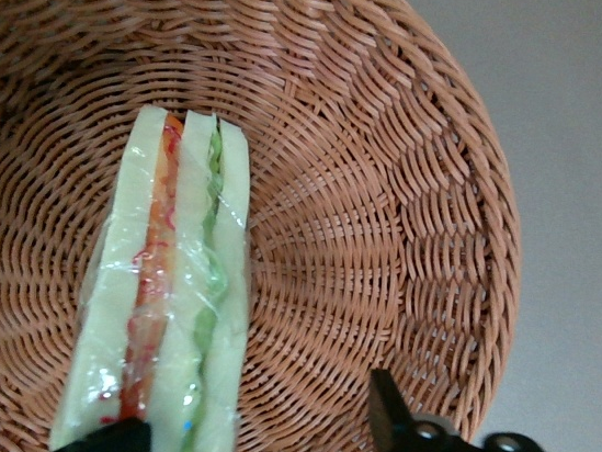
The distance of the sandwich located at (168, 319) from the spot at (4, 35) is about fourteen centimetres.
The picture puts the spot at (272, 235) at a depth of twenty-two centimetres.
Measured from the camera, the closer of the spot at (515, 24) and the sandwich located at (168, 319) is the sandwich located at (168, 319).
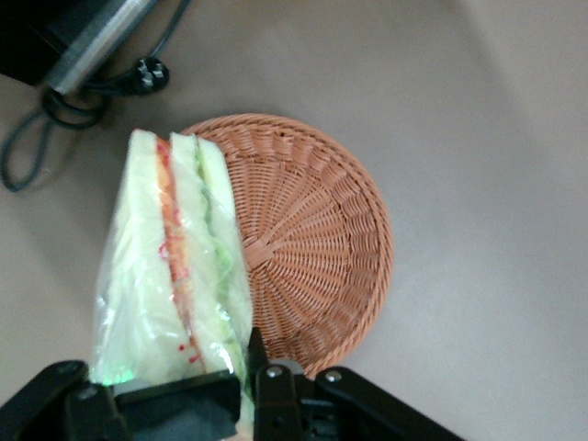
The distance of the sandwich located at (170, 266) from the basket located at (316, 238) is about twenty-eight centimetres.
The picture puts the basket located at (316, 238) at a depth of forty-one centimetres.
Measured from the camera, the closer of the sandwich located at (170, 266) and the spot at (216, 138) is the sandwich located at (170, 266).
